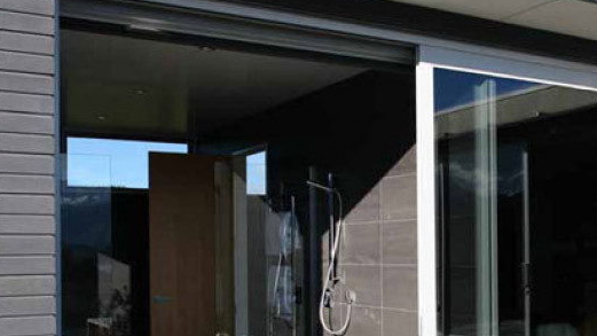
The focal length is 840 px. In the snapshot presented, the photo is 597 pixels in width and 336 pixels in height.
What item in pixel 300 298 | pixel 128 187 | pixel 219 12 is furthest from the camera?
pixel 128 187

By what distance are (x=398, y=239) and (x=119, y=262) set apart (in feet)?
11.2

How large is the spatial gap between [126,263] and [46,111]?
189 inches

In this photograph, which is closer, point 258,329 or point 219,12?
point 219,12

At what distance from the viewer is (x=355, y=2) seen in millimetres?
4678

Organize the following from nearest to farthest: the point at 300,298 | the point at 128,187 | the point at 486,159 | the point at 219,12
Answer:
the point at 219,12 < the point at 486,159 < the point at 300,298 < the point at 128,187

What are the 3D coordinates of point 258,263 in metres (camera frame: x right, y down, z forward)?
(-0.35, 0.85, 7.50)

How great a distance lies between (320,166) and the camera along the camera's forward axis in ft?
22.6

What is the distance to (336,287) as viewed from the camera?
6.63m

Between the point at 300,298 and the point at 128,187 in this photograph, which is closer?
the point at 300,298

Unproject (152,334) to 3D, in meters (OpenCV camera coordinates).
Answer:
(-1.33, 1.54, 7.88)

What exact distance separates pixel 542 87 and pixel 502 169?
639 mm

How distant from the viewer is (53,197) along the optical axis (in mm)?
3567

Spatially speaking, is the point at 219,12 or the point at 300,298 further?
the point at 300,298

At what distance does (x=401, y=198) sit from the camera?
576cm

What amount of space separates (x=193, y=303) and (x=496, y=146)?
3.88 meters

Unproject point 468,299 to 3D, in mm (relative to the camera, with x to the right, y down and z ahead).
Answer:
(1031, 801, 4994)

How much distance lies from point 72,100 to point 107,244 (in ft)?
4.59

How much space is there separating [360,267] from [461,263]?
1.38 m

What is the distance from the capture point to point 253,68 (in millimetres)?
6209

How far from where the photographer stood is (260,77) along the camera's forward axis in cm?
651

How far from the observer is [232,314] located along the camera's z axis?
7851 millimetres

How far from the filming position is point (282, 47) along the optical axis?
15.2 feet
